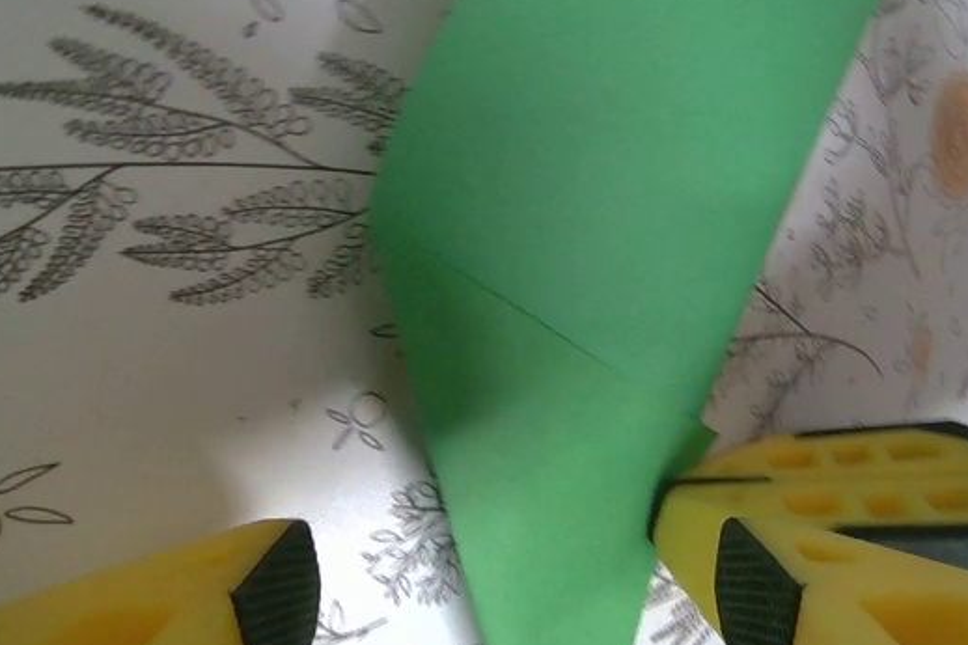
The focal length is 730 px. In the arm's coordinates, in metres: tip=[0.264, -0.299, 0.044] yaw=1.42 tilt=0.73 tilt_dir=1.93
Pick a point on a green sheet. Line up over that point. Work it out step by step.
Green sheet: at (618, 103)
Going straight down, the gripper lands at: (401, 484)
Gap right in the picture ≈ 0.038 m
Gap up in the picture ≈ 0.061 m
Picture right, in the arm's axes = (cos(yaw), sin(yaw)) = (cos(1.42), sin(1.42)) = (0.150, 0.989)
Picture up, in the arm's axes = (-sin(yaw), cos(yaw)) = (-0.989, 0.150)
Move = gap right × picture right + gap up × picture up = 0.038 × (0.150, 0.989) + 0.061 × (-0.989, 0.150) = (-0.055, 0.047) m
Target = tip + move = (0.264, -0.299) + (-0.055, 0.047) = (0.209, -0.252) m
Length of the move = √((-0.055)² + 0.047²) = 0.072 m
Lined up to begin with (within 0.02 m)? 0.072 ≥ 0.02, so no
